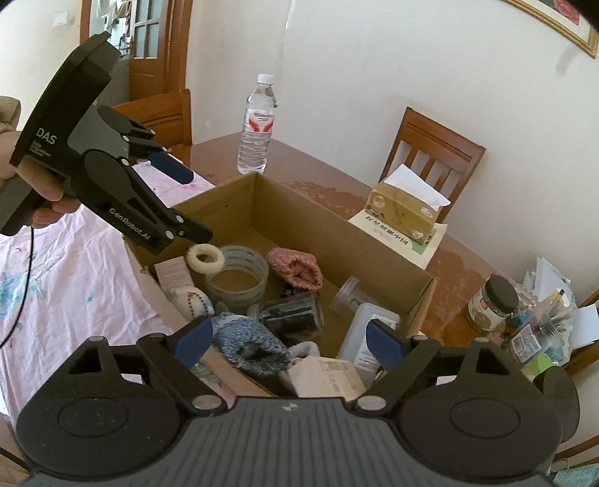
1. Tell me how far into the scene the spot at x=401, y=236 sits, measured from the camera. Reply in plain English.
I'd estimate 48.7 centimetres.
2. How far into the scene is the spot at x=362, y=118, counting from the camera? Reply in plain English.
I'd say 118.3 centimetres.
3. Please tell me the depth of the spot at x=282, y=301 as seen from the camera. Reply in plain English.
29.3 centimetres, roughly.
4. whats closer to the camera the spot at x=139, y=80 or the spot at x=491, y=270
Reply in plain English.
the spot at x=491, y=270
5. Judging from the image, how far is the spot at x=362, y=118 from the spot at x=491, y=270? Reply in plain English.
Just about 96.9 centimetres.
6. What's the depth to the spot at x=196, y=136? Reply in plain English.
199.6 centimetres or so.
